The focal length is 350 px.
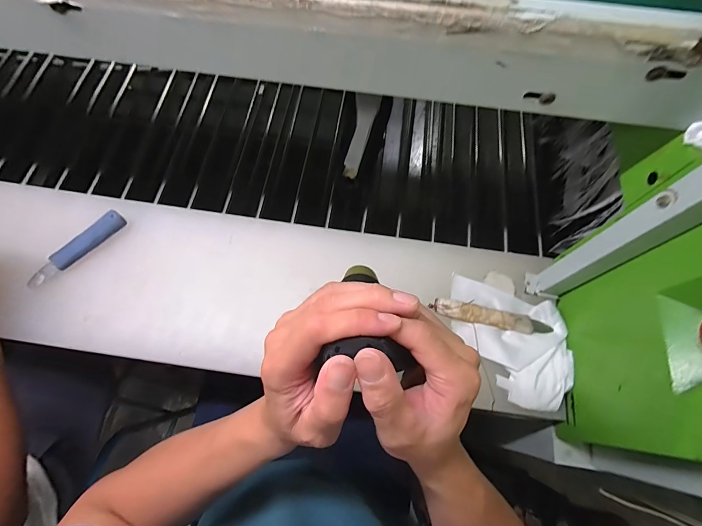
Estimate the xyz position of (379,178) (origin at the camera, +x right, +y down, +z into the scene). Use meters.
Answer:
(0.056, -0.163, 0.666)

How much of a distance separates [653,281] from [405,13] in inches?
14.96

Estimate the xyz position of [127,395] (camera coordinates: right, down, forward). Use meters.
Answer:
(-0.724, 0.431, 1.122)

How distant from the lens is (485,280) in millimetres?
531

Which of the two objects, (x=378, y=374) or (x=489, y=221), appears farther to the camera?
(x=489, y=221)

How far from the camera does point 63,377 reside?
0.575 metres

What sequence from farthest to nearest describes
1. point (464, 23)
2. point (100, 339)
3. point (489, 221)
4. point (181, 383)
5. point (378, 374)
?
point (181, 383)
point (489, 221)
point (100, 339)
point (464, 23)
point (378, 374)

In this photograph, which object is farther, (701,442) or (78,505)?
(78,505)

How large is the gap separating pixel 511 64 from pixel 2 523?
0.728m

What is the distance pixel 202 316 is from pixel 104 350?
0.141m

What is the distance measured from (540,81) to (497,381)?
0.362 metres

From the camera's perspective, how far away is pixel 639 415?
35.3 centimetres

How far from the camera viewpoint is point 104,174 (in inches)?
26.44

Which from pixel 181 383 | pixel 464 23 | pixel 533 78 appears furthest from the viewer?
pixel 181 383

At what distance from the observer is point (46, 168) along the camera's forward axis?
2.276ft

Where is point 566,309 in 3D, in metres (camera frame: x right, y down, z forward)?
(0.317, 0.068, 0.510)

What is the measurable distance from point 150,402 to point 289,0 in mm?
1248

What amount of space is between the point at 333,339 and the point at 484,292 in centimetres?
37.4

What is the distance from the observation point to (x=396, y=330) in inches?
8.87

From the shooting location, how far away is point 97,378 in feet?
2.068

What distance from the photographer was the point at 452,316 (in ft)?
1.642

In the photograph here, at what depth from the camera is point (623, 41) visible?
26.9 centimetres

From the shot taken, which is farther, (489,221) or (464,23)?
(489,221)
